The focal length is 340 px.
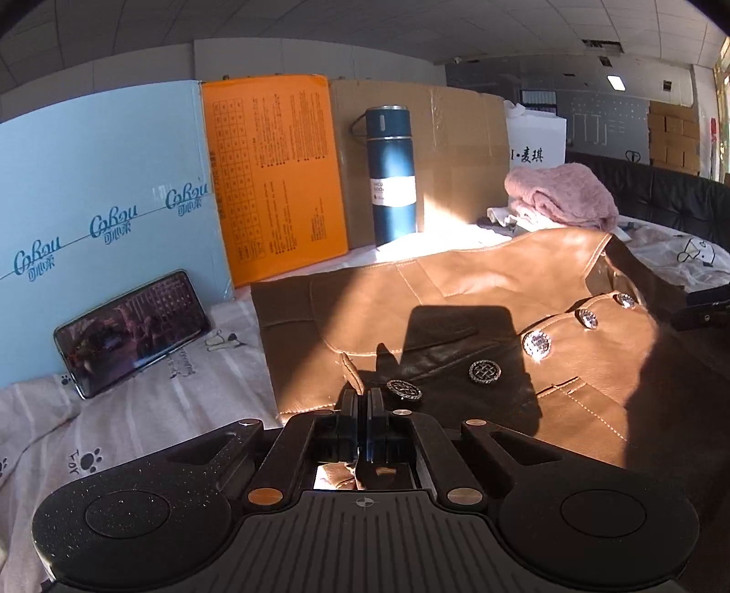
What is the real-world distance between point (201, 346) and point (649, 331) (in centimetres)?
39.5

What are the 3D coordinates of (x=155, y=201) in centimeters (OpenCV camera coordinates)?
(-21.0, -11.3, 28.1)

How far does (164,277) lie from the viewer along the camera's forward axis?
0.992ft

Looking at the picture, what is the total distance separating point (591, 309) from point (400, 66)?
5.745 m

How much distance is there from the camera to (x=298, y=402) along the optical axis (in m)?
0.200

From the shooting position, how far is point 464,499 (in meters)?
0.059

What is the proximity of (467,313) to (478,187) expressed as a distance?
1.461 ft

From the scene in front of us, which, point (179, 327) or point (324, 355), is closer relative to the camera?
point (324, 355)

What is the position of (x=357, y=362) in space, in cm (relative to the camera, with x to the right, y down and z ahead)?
(-0.6, 3.3, 23.7)

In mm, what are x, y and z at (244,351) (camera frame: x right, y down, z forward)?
(-99, 30, 265)

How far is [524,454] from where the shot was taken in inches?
3.03

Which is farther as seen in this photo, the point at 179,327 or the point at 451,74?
the point at 451,74

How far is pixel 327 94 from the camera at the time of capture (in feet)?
1.352

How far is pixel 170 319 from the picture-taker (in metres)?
0.300

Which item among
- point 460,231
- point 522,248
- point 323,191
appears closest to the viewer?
point 522,248

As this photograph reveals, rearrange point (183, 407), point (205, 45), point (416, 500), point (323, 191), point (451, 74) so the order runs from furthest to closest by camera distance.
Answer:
point (451, 74) > point (205, 45) > point (323, 191) > point (183, 407) > point (416, 500)

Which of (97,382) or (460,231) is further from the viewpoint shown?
(460,231)

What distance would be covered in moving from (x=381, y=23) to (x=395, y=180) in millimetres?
4228

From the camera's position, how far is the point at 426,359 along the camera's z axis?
9.23 inches

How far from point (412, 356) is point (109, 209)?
0.993ft

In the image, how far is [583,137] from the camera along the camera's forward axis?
4422 mm

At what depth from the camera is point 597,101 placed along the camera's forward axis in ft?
12.874

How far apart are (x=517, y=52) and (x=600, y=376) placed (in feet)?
19.114
